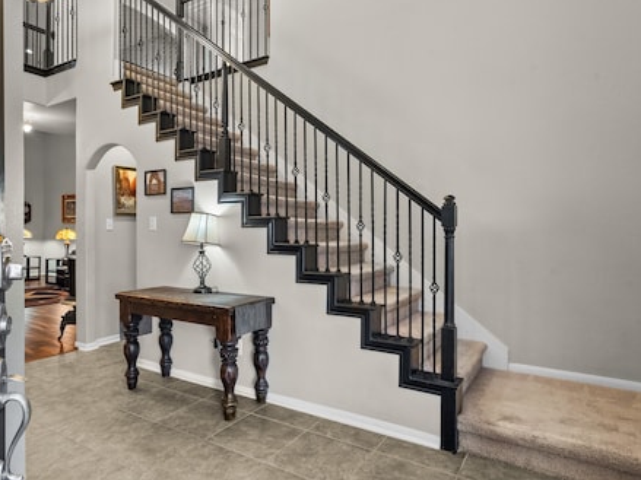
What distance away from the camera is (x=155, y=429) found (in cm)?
279

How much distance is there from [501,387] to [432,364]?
632 millimetres

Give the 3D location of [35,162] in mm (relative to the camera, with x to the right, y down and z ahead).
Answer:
(-5743, -1559, 8626)

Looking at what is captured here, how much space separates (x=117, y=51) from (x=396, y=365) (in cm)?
391

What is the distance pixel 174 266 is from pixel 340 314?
1.63 meters

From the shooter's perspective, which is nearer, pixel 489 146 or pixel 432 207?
pixel 432 207

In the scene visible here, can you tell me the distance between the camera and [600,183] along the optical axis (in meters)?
3.35

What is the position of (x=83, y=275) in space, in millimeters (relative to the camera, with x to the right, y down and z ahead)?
(-2505, 370, 4588)

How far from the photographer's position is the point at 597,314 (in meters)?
3.38

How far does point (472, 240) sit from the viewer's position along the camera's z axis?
3.74 meters

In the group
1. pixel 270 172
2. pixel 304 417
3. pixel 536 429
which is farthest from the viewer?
pixel 270 172

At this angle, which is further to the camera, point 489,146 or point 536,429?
point 489,146

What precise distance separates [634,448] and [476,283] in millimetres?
1541

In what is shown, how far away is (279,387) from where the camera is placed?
324 cm

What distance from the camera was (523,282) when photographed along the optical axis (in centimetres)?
358

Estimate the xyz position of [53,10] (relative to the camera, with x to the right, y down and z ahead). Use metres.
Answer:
(-3.95, -3.38, 6.31)

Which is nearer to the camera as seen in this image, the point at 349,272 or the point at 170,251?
the point at 349,272

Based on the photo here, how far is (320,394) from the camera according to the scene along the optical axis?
10.1 feet

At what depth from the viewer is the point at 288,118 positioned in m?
4.57

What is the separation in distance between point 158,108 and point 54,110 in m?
2.82

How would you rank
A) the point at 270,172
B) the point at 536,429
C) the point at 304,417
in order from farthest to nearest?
1. the point at 270,172
2. the point at 304,417
3. the point at 536,429

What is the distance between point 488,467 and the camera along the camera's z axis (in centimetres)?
251

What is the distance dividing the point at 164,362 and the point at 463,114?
3.21 meters
